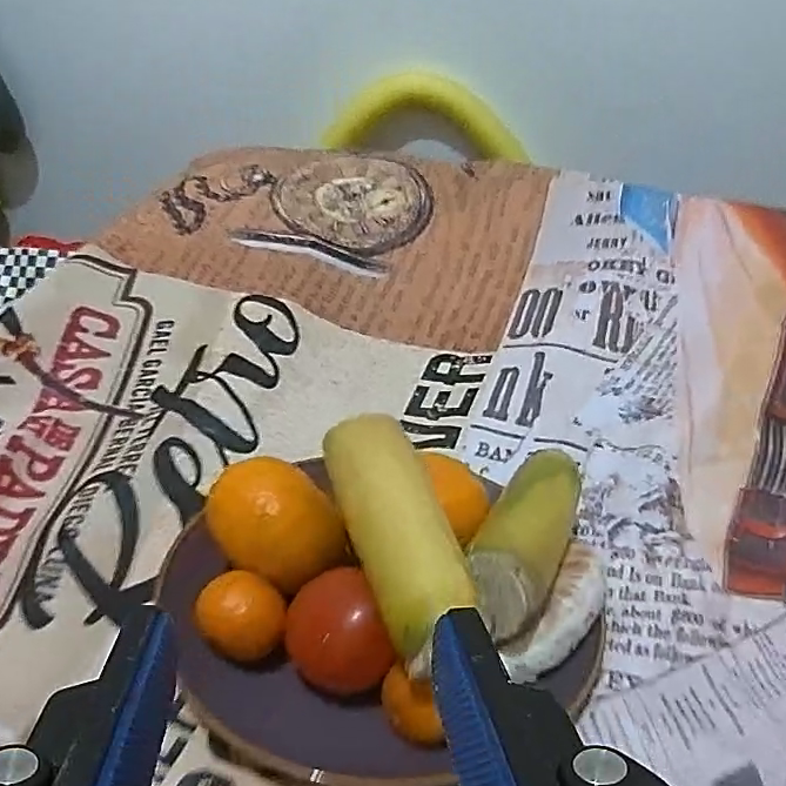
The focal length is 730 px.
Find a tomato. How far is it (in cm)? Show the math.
Position in the image: (341, 629)
Edges: (311, 580), (357, 694)
Size in pixels = sqrt((357 - 311)^2 + (694 - 580)^2) = 123 px
Real size: about 4.7 cm
Distance = focal length * real size / size in pixels = 730 * 4.7 / 123 = 27.9 cm
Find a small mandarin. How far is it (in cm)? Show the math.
Position in the image: (241, 616)
Edges: (198, 594), (282, 636)
Size in pixels = sqrt((282 - 198)^2 + (636 - 594)^2) = 94 px
Real size: about 3.7 cm
Distance = focal length * real size / size in pixels = 730 * 3.7 / 94 = 28.7 cm
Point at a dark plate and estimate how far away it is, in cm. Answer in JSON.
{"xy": [320, 738], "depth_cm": 25.6}
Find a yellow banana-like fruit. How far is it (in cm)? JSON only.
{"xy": [401, 537], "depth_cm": 25.2}
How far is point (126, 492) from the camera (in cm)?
38.3
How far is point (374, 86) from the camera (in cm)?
118.4
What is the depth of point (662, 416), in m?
0.371
